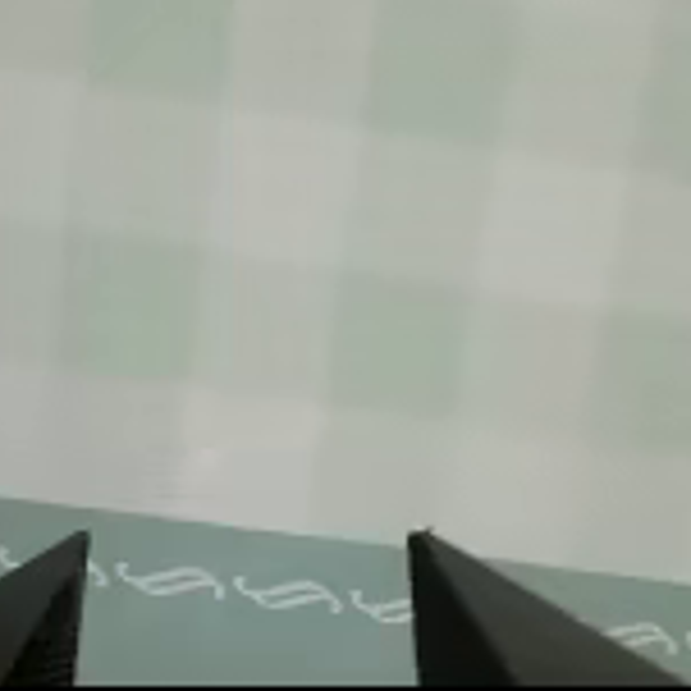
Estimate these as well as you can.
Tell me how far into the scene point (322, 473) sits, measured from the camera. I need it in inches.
12.4
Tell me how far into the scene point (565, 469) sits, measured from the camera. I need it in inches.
12.9
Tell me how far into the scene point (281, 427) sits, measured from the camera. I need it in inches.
12.2
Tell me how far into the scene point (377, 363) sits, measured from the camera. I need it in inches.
12.4
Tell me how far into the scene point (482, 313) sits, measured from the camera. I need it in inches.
12.5
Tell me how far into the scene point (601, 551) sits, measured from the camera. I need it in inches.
13.1
